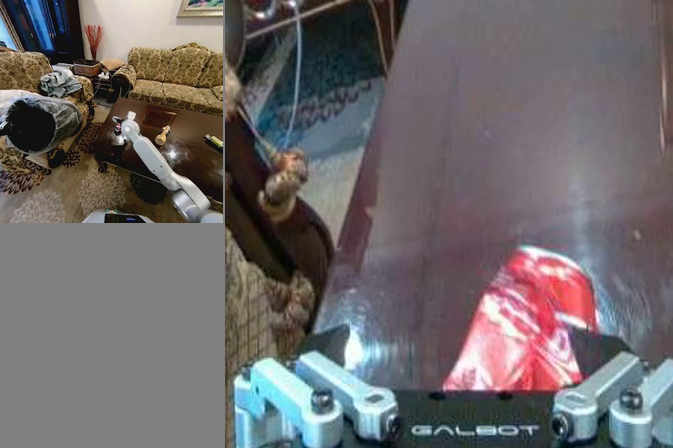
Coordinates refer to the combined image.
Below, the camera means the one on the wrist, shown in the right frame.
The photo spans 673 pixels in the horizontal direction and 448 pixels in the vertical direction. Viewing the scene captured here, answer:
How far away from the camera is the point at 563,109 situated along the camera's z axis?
1.455ft

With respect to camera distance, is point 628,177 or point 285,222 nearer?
point 628,177

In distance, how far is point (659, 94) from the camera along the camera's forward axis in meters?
0.410

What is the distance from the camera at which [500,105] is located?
48.0 centimetres

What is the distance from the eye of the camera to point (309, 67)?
1.892 metres

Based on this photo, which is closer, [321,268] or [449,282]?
[449,282]

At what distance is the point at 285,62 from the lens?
1.996 meters

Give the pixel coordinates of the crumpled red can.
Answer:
[524,313]

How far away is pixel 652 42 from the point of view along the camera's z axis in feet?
1.487

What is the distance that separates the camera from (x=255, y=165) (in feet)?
2.899

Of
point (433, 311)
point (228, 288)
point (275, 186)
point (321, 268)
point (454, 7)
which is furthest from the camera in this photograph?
point (321, 268)

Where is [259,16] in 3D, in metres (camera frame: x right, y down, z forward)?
(-0.589, -0.485, 1.388)

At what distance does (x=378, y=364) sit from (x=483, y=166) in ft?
0.560

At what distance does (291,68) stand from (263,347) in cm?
130.7

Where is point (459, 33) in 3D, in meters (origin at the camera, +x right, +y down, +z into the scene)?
(0.014, -0.187, 0.592)

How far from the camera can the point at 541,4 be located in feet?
1.850

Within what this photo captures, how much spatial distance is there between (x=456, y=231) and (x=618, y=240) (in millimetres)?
132

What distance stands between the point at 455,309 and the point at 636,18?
31.3 cm
